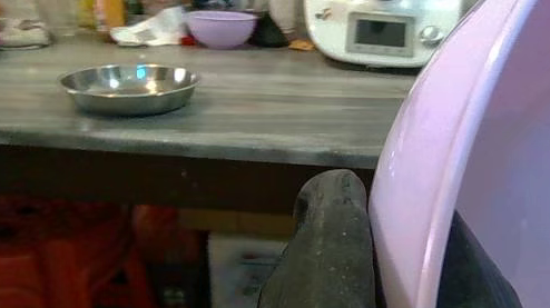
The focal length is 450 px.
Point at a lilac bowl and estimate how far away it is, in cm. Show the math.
Location: (218, 29)
Edge pixels: (189, 29), (253, 29)
Size in the image = 253 - 189 = 64 px
Physical size ≈ 12.6 cm
Depth = focal length · physical size / size in the image = 450 · 12.6 / 64 = 88.6 cm
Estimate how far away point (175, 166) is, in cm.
46.6
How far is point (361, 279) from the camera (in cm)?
6.2
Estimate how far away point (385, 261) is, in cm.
6.8
